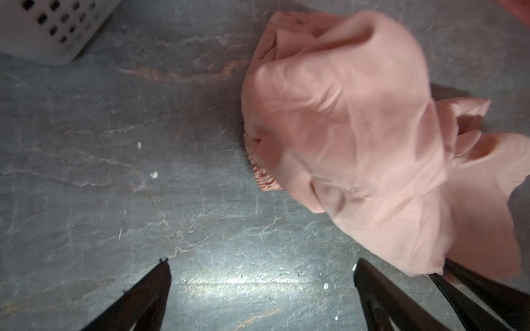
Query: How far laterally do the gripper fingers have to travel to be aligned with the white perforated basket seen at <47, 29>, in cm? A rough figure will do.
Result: 14 cm to the left
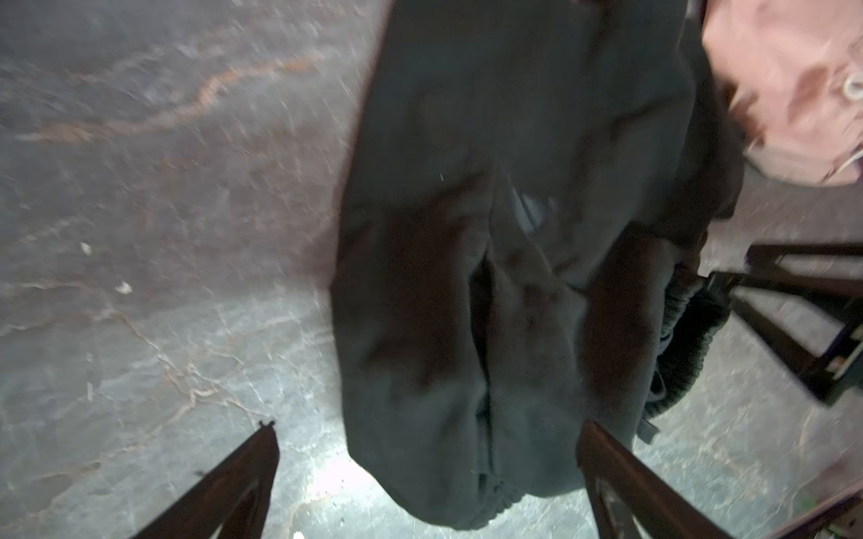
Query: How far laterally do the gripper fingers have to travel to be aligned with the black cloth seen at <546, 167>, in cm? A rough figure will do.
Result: 10 cm to the right
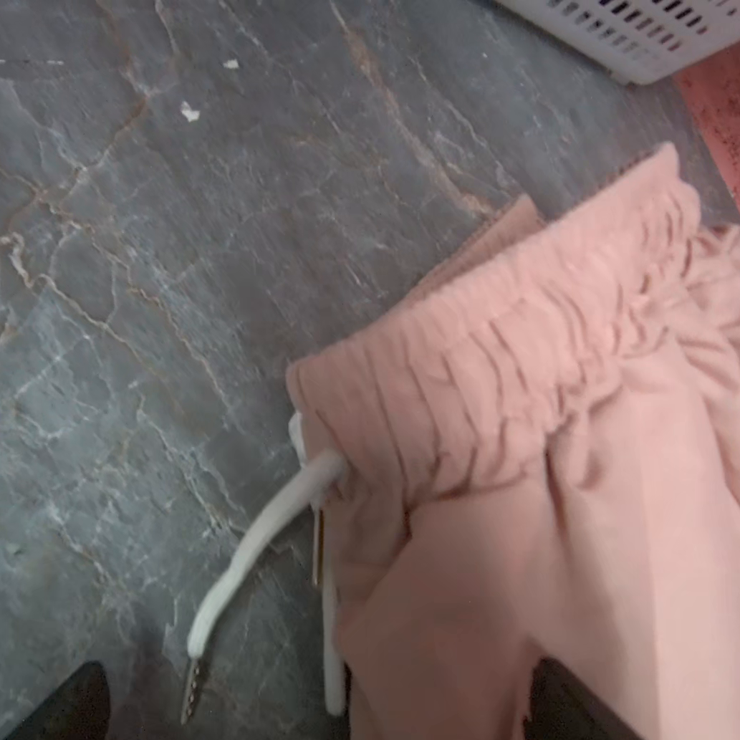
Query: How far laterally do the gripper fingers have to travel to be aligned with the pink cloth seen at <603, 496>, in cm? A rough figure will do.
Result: 6 cm to the right
